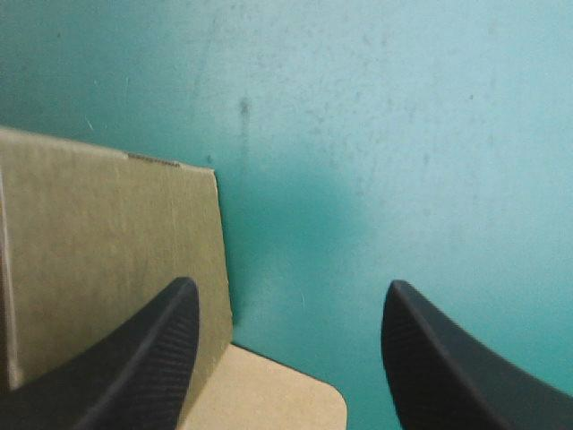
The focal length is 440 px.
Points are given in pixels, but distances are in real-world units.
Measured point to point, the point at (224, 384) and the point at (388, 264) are 12.7 cm apart.
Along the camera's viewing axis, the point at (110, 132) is 27.0 cm out.
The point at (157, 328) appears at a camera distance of 9.0 cm.
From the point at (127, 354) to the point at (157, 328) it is 1.0 cm.
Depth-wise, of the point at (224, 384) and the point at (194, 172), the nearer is the point at (194, 172).
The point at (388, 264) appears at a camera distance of 26.9 cm.
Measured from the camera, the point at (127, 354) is 8.1 cm away.
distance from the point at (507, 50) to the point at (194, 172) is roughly 19.1 cm
